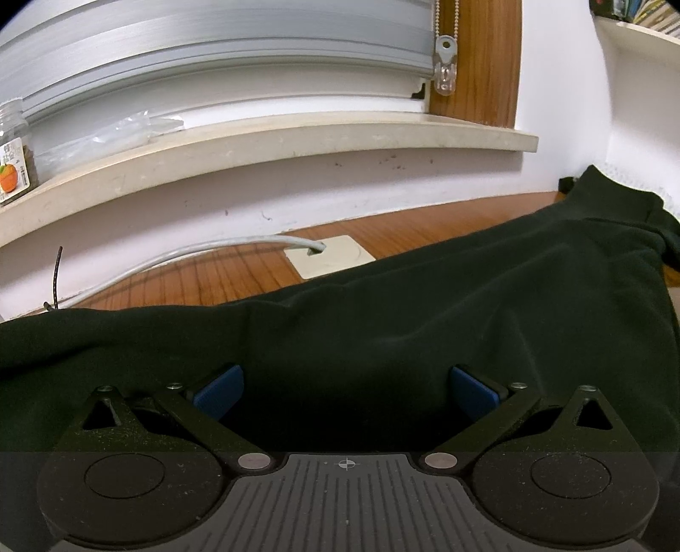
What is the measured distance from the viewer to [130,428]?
0.062 metres

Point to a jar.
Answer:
(12, 153)

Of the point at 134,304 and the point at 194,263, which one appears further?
the point at 194,263

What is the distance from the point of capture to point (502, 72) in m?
0.315

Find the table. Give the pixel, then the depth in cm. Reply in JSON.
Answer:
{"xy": [204, 276], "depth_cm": 24.8}

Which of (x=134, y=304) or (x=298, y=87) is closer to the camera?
(x=134, y=304)

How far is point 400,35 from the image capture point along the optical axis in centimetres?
30.6

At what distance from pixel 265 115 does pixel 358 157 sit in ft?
0.386

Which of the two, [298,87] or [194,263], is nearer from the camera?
[194,263]

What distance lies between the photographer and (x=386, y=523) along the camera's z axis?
4.2cm

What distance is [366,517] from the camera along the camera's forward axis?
4.3cm

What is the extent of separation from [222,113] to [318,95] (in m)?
0.118

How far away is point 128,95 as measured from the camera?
21.6 centimetres

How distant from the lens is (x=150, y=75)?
21.0cm

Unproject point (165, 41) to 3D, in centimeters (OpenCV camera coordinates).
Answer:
(-17.1, -23.3, 19.7)

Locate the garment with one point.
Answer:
(383,322)

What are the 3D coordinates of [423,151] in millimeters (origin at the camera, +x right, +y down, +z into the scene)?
(91, -160, 347)

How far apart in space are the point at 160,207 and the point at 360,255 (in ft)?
0.603

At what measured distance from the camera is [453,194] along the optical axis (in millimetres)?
402

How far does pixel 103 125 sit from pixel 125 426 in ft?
1.020
